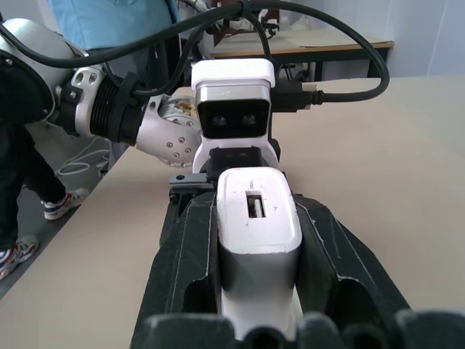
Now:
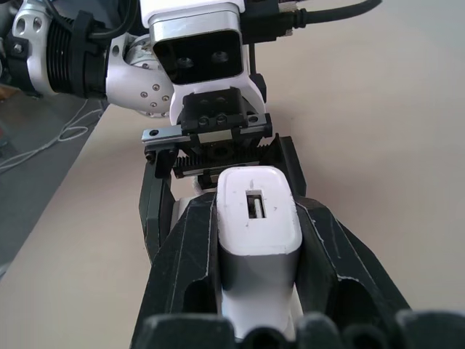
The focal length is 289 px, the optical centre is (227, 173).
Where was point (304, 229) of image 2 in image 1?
on the gripper
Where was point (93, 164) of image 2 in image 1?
[109, 200]
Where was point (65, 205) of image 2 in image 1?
[78, 235]
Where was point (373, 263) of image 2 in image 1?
on the gripper
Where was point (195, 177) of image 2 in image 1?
hidden
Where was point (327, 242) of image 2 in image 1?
on the gripper
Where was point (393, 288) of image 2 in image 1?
on the gripper
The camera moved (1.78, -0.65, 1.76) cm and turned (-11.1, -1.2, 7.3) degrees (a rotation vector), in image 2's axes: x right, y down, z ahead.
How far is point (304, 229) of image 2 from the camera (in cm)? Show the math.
Same point in image 1: it moves with the camera, so can't triangulate
Depth by eye ≈ 7.7 cm
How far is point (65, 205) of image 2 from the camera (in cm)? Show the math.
Same point in image 1: (78, 235)
Lens distortion: small
With the camera's turn undone = (78, 235) rotated by (11.1, 1.2, -7.3) degrees = (95, 195)
Parallax in x = 95 − 65 = 30 px
Pixels from centre = 95 − 227 = -132 px
Depth = (focal length × move right − pixels from centre × move ahead) ÷ parallax = (289 × 1.78 − (-132) × 1.76) ÷ 30 = (514.42 − (-232.32)) ÷ 30 = 746.74 ÷ 30 = 24.9 cm
